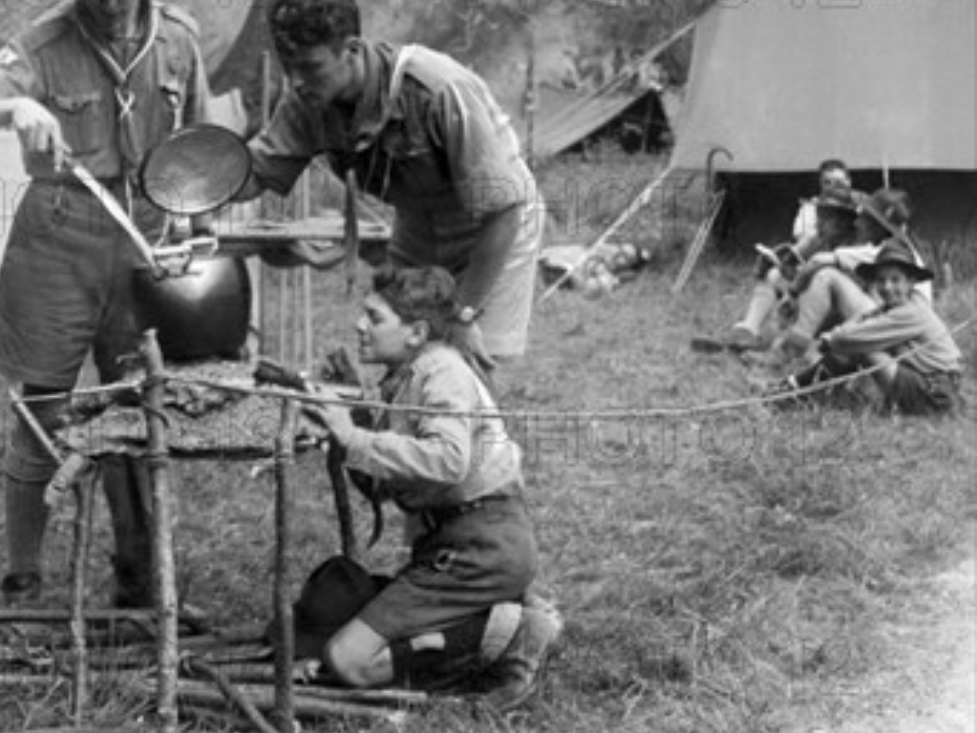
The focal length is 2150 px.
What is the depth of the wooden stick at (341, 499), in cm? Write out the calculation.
Edges: (331, 442), (351, 556)
Actual size ≈ 26.6 cm
Size in the image = √((351 - 331)² + (556 - 442)²) = 116 px
Depth = focal length · actual size / size in the image = 2150 · 26.6 / 116 = 493.0 cm
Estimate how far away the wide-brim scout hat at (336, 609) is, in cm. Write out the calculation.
Edges: (371, 572), (297, 655)
Actual size ≈ 24.8 cm
Size in the image = √((371 - 297)² + (655 - 572)²) = 111 px
Depth = focal length · actual size / size in the image = 2150 · 24.8 / 111 = 480.4 cm
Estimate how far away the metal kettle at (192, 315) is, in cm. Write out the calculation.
Edges: (134, 306), (251, 306)
Actual size ≈ 25.9 cm
Size in the image = 251 - 134 = 117 px
Depth = focal length · actual size / size in the image = 2150 · 25.9 / 117 = 475.9 cm
